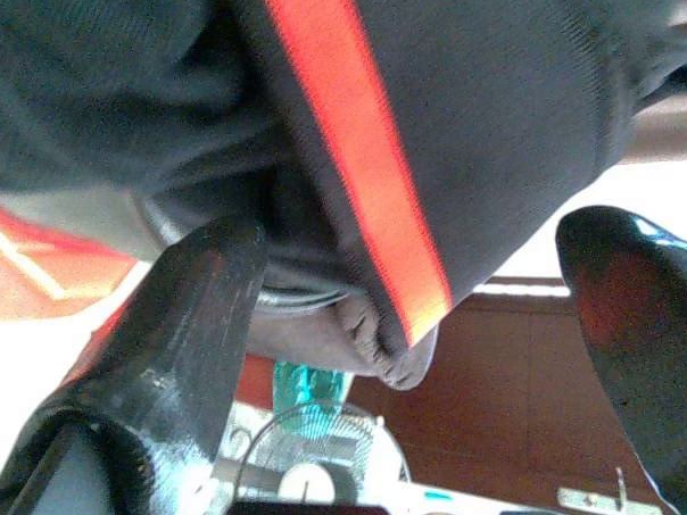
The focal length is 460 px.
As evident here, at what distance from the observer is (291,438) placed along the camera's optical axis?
0.935 meters

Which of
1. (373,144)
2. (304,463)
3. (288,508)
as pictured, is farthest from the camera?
(304,463)

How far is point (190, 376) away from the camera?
0.062 metres

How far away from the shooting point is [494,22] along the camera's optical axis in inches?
3.69

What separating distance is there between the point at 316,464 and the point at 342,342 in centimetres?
23.0

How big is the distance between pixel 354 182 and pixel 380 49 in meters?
0.029

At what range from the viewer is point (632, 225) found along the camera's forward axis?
3.28 inches

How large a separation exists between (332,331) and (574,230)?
79.9 cm

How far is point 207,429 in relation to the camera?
0.070m

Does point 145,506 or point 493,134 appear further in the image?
point 493,134

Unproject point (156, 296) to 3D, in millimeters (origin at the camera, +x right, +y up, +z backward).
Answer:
(-26, -5, -65)

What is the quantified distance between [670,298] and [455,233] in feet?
0.187

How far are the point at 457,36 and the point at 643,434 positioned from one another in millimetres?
81

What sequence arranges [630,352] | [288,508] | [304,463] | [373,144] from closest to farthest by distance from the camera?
[288,508] → [630,352] → [373,144] → [304,463]

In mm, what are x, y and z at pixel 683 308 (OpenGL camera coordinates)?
(49, -7, -66)

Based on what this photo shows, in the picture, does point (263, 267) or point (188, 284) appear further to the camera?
point (263, 267)

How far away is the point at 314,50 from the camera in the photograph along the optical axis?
0.086 metres

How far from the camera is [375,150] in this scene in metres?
0.101

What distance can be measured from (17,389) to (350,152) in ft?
3.019

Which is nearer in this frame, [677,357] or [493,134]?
[677,357]

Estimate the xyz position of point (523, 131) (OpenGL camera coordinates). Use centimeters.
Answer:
(4.2, 3.0, -10.7)

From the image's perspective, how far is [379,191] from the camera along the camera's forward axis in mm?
107

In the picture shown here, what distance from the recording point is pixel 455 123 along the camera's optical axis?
102 millimetres
